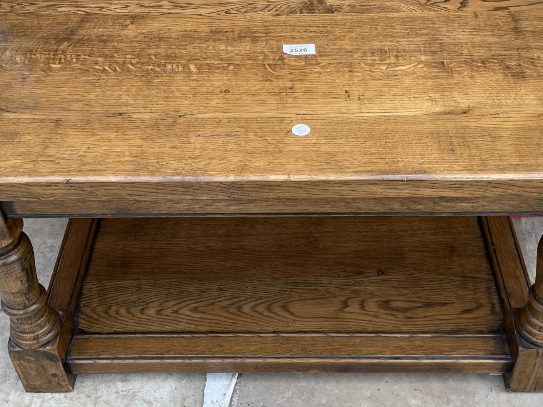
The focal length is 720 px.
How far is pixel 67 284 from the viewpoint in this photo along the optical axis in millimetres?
1613

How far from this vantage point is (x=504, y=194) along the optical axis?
3.59ft

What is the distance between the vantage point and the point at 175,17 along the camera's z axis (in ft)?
4.62

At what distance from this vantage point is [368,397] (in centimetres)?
153

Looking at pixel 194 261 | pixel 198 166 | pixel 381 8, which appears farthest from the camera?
pixel 194 261

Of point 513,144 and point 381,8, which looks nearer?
point 513,144

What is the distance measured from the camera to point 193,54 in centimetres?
132

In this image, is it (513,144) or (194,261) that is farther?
(194,261)

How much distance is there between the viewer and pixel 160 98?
122cm

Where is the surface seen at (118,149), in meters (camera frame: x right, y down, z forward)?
(-0.24, -0.08, 1.12)

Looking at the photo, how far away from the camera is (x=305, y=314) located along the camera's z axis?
1559mm

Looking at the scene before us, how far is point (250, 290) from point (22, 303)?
487 millimetres

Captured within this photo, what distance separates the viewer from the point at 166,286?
1.63 metres

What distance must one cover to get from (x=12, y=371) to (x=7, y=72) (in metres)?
0.69

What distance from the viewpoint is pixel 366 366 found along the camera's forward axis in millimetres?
1498

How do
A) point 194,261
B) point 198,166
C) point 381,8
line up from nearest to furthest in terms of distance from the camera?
point 198,166 → point 381,8 → point 194,261

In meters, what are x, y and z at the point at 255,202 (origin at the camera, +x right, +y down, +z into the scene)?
(-0.02, 0.00, 1.14)

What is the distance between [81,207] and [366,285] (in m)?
0.71

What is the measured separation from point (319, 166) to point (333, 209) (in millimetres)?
88

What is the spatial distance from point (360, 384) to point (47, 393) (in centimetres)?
67

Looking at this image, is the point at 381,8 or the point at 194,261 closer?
the point at 381,8

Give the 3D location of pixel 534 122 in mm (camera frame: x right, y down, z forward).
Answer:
(423, -130, 1147)

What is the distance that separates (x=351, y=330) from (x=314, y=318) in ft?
0.27
